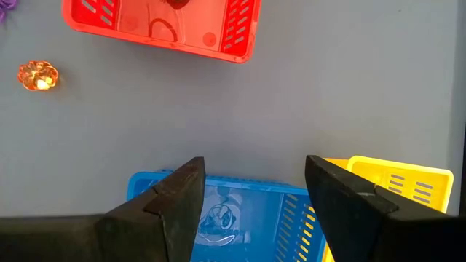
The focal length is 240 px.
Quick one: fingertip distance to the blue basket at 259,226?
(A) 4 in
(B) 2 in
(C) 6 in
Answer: (C)
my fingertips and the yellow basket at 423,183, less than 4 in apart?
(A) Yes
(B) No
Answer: (B)
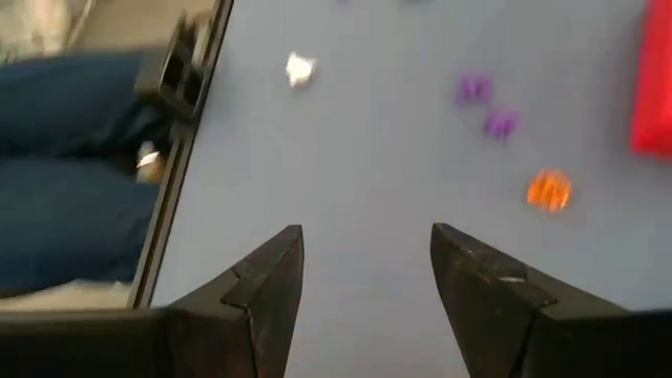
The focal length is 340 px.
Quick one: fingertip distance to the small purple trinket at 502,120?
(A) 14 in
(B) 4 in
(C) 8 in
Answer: (C)
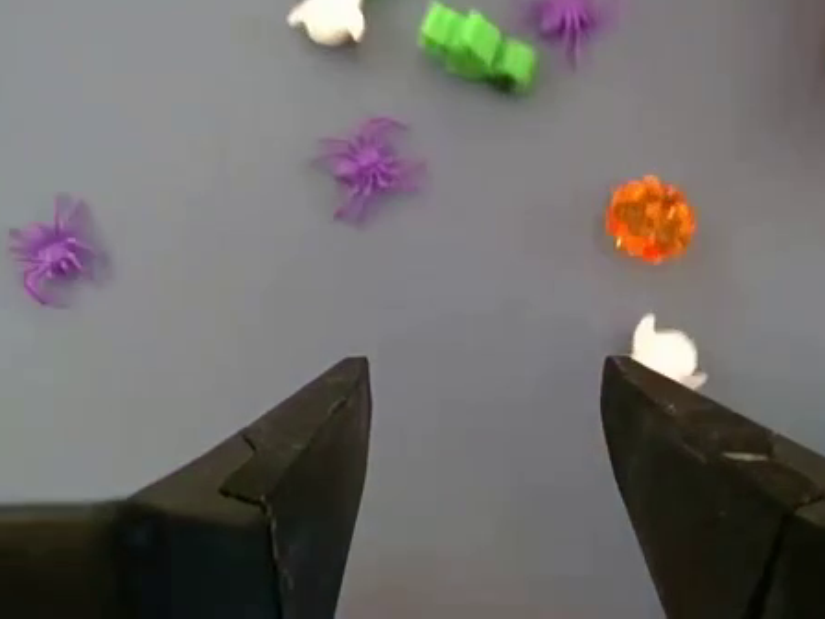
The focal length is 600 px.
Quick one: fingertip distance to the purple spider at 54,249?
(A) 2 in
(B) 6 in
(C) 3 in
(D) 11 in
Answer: (B)
